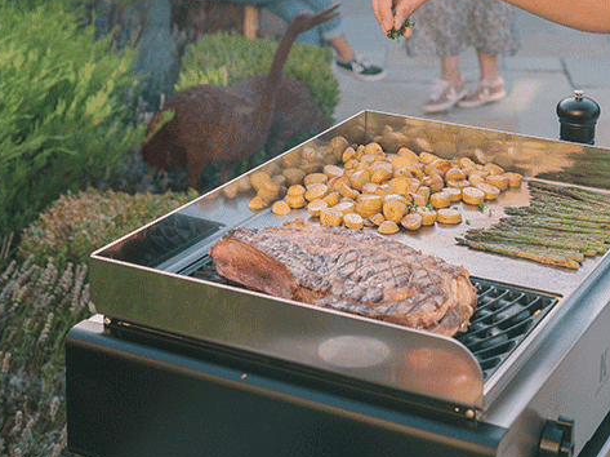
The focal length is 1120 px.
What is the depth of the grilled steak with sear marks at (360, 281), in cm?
160.7
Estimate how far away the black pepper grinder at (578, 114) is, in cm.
231.6
